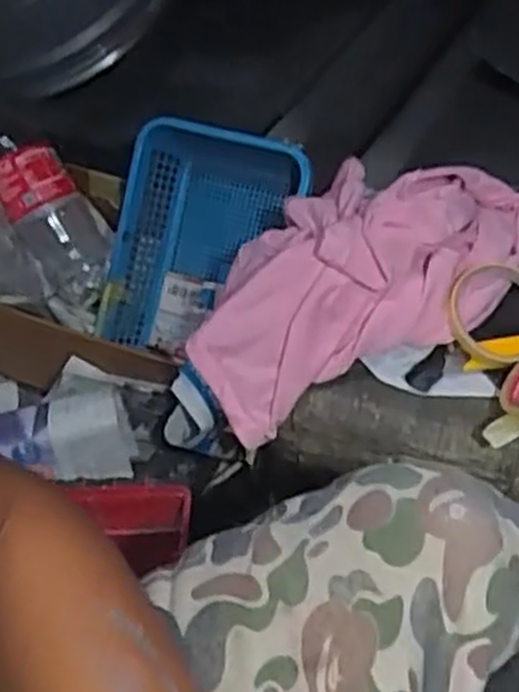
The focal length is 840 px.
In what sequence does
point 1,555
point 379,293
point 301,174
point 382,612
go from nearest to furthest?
point 1,555 → point 382,612 → point 379,293 → point 301,174

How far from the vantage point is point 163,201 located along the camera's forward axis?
98.6 centimetres

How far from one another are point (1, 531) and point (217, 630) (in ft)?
0.369

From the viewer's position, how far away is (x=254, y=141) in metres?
0.916

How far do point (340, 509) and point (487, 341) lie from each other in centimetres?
31.4

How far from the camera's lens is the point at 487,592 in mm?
380

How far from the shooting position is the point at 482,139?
1365 mm

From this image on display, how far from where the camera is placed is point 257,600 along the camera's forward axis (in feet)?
1.296

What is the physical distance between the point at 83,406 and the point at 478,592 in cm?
51.2

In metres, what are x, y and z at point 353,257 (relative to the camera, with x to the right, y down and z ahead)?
(0.074, -0.069, 0.648)

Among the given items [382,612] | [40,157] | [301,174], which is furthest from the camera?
[40,157]

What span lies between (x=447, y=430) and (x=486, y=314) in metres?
0.107

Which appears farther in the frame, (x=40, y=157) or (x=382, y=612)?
(x=40, y=157)

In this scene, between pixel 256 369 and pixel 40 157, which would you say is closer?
pixel 256 369

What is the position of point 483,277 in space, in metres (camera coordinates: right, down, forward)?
(0.190, -0.058, 0.693)

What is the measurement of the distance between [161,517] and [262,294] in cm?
22.8

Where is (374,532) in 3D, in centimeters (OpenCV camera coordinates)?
(5.5, 8.9, 39.5)

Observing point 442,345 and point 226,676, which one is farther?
point 442,345

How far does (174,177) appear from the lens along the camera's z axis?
0.976 meters

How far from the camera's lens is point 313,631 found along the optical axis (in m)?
0.381

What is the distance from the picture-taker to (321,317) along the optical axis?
67.5 cm

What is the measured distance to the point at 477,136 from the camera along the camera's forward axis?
137.5 centimetres

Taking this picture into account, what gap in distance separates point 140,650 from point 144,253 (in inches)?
28.08
